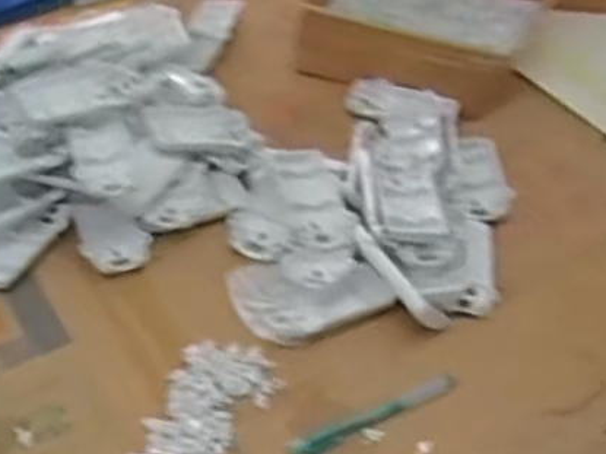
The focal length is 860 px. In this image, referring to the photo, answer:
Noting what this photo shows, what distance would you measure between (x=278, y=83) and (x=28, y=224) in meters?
0.299

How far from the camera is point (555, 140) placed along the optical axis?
0.780 meters

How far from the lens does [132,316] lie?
620mm

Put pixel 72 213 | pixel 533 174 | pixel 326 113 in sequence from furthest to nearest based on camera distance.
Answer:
pixel 326 113
pixel 533 174
pixel 72 213

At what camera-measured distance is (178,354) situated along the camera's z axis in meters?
0.599

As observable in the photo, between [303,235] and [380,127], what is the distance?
5.78 inches

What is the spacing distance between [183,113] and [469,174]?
0.237 meters

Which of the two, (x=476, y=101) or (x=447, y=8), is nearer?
(x=476, y=101)

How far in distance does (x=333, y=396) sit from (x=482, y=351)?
111mm

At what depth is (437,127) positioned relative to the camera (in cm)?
73.9

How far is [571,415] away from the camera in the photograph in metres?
0.595

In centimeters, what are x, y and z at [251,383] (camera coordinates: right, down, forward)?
(-3.5, 10.6, 58.2)

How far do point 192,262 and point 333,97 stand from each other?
0.790 ft

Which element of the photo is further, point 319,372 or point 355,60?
point 355,60

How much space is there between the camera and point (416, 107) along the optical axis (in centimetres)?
76.6

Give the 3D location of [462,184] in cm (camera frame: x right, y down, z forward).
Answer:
(12.3, -3.2, 71.2)

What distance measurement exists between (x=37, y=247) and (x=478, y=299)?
0.330m

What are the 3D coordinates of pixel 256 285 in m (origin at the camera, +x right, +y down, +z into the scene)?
(-0.036, 0.044, 0.640)

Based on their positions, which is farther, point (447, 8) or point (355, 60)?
point (447, 8)

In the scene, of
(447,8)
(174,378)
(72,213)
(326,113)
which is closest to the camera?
(174,378)

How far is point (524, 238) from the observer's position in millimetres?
694

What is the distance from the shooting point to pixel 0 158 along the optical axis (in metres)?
0.639

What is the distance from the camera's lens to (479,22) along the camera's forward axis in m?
0.893
